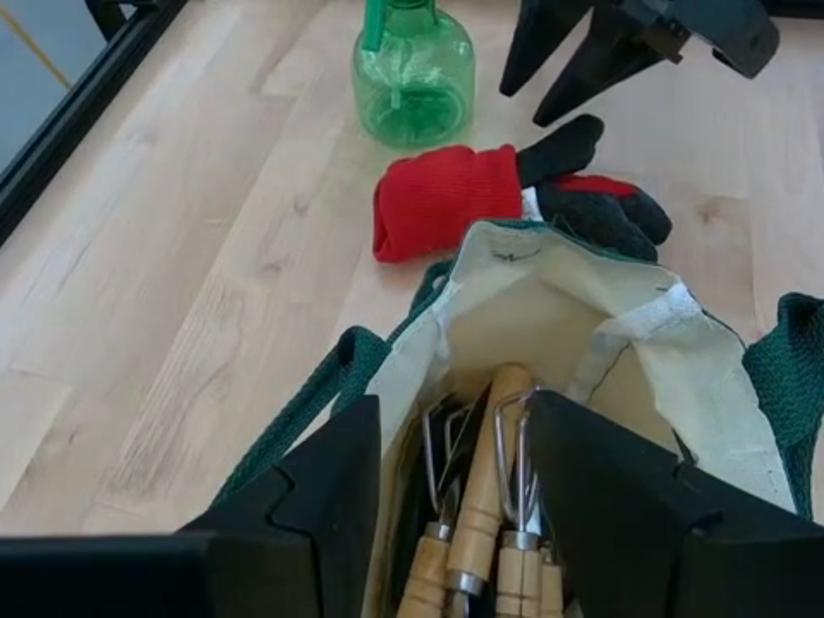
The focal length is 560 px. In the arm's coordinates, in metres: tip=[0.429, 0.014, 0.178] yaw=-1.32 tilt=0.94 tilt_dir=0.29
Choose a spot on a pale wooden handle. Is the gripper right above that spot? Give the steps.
Pale wooden handle: at (519, 560)
Spot straight below the gripper: (444, 544)
Offset right in the image ≈ 0.027 m
Offset up in the image ≈ -0.006 m
Image right, in the arm's axes = (cos(yaw), sin(yaw)) = (cos(-1.32), sin(-1.32)) = (0.248, -0.969)
Image up, in the arm's axes = (-sin(yaw), cos(yaw)) = (0.969, 0.248)
Move = offset right × image right + offset up × image up = 0.027 × (0.248, -0.969) + (-0.006) × (0.969, 0.248) = (0.001, -0.028) m
New position = tip + move = (0.429, 0.014) + (0.001, -0.028) = (0.430, -0.014) m
Distance to move = √(0.001² + (-0.028)²) = 0.028 m
Lined up (within 0.02 m)? 0.028 ≥ 0.02, so no
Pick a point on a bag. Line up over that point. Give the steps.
Bag: at (545, 302)
Spot straight below the gripper: (444, 544)
Offset right in the image ≈ 0.038 m
Offset up in the image ≈ 0.068 m
Image right, in the arm's axes = (cos(yaw), sin(yaw)) = (cos(-1.32), sin(-1.32)) = (0.248, -0.969)
Image up, in the arm's axes = (-sin(yaw), cos(yaw)) = (0.969, 0.248)
Move = offset right × image right + offset up × image up = 0.038 × (0.248, -0.969) + 0.068 × (0.969, 0.248) = (0.075, -0.020) m
New position = tip + move = (0.429, 0.014) + (0.075, -0.020) = (0.504, -0.006) m
Distance to move = √(0.075² + (-0.020)²) = 0.078 m
Already lined up (within 0.02 m)? 0.078 ≥ 0.02, so no
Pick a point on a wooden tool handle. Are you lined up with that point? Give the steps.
Wooden tool handle: at (481, 507)
Spot straight below the gripper: (444, 544)
Offset right in the image ≈ 0.014 m
Offset up in the image ≈ 0.011 m
Image right, in the arm's axes = (cos(yaw), sin(yaw)) = (cos(-1.32), sin(-1.32)) = (0.248, -0.969)
Image up, in the arm's axes = (-sin(yaw), cos(yaw)) = (0.969, 0.248)
Move = offset right × image right + offset up × image up = 0.014 × (0.248, -0.969) + 0.011 × (0.969, 0.248) = (0.014, -0.011) m
New position = tip + move = (0.429, 0.014) + (0.014, -0.011) = (0.443, 0.003) m
Distance to move = √(0.014² + (-0.011)²) = 0.018 m
Lined up (within 0.02 m)? 0.018 < 0.02, so yes
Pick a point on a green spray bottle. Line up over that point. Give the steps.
Green spray bottle: at (412, 48)
Spot straight below the gripper: (444, 544)
Offset right in the image ≈ -0.008 m
Offset up in the image ≈ 0.300 m
Image right, in the arm's axes = (cos(yaw), sin(yaw)) = (cos(-1.32), sin(-1.32)) = (0.248, -0.969)
Image up, in the arm's axes = (-sin(yaw), cos(yaw)) = (0.969, 0.248)
Move = offset right × image right + offset up × image up = -0.008 × (0.248, -0.969) + 0.300 × (0.969, 0.248) = (0.289, 0.082) m
New position = tip + move = (0.429, 0.014) + (0.289, 0.082) = (0.718, 0.096) m
Distance to move = √(0.289² + 0.082²) = 0.300 m
Already lined up (within 0.02 m)? 0.300 ≥ 0.02, so no
